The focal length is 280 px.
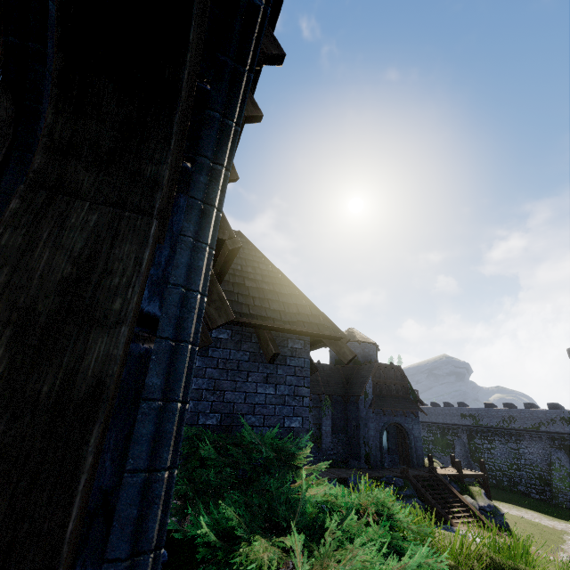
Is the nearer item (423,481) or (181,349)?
(181,349)

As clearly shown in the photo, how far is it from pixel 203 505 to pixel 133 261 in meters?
3.12

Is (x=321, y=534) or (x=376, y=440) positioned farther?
(x=376, y=440)

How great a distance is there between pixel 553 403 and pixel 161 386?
55.9 m

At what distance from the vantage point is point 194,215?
3.57 feet

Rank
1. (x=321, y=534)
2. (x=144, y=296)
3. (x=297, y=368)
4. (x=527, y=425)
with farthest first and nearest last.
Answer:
1. (x=527, y=425)
2. (x=297, y=368)
3. (x=321, y=534)
4. (x=144, y=296)

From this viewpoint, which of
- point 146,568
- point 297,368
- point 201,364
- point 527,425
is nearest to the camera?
point 146,568

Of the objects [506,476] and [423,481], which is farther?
[506,476]

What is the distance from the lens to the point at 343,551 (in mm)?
2174

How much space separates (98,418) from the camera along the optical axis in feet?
2.22

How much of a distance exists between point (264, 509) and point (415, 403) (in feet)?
98.9

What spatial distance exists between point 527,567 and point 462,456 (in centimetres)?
5029

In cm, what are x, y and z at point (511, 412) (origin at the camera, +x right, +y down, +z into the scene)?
(3176, 1791, 3994)

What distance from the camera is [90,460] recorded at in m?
0.65

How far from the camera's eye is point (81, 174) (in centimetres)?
86

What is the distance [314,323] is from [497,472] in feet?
172

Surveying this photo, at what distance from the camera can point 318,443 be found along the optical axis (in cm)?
2638

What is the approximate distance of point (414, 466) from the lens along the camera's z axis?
25766 millimetres

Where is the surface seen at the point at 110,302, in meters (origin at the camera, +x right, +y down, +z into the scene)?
(-0.47, 0.05, 0.77)

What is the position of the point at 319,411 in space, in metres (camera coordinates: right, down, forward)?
(3.31, 12.25, 27.50)

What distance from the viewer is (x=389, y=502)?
4059 mm

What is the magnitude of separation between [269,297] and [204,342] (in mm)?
2056

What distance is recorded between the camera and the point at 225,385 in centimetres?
523
